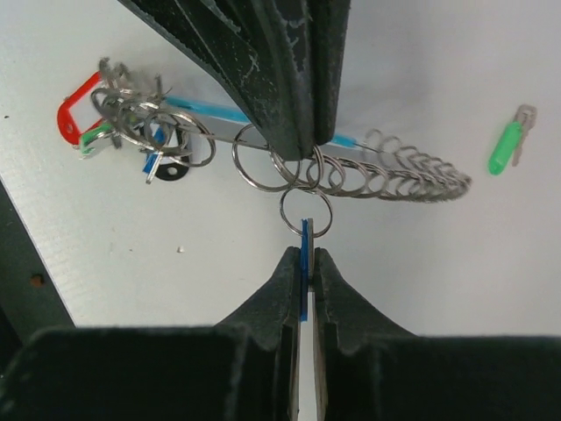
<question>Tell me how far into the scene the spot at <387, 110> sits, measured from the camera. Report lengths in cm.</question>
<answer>26.5 cm</answer>
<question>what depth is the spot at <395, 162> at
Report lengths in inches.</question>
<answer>10.9 in</answer>
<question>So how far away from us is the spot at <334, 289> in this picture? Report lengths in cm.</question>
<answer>9.8 cm</answer>
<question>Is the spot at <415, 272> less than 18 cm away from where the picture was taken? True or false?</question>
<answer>False</answer>
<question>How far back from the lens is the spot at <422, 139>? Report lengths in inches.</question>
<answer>11.1 in</answer>
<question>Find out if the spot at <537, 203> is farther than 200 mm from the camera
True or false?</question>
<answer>True</answer>
